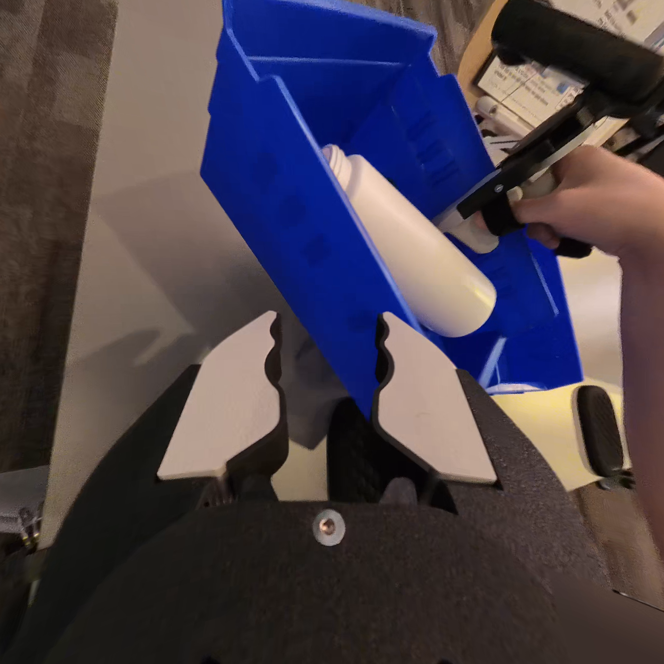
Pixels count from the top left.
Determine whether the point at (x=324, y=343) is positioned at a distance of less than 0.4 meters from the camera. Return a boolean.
True
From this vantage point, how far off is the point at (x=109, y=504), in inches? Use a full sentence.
The estimated depth of the point at (x=109, y=504) from the camera is 2.2 inches.
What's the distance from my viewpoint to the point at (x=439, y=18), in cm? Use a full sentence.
The z-distance from the camera to the point at (x=439, y=18) is 220.8 centimeters.
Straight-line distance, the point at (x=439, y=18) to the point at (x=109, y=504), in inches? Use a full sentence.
The vector from the point at (x=439, y=18) to the point at (x=109, y=504) has a length of 135.1 inches.
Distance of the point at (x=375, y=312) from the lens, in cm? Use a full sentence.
In this image, the depth of the point at (x=375, y=312) is roughly 14.9 centimeters.
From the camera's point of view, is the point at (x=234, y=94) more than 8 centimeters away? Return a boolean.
True
